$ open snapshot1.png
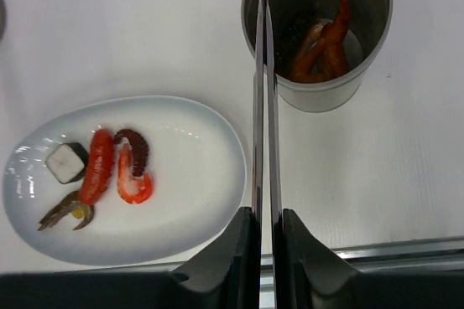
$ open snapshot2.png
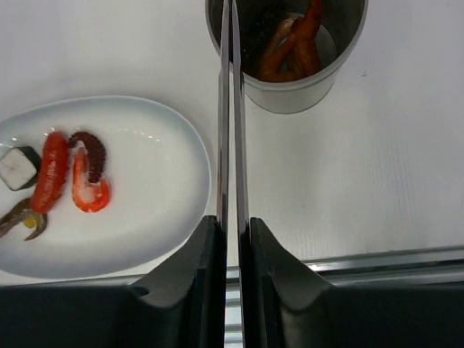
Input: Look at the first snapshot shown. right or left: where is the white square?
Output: Left
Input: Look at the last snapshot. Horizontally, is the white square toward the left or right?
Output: Left
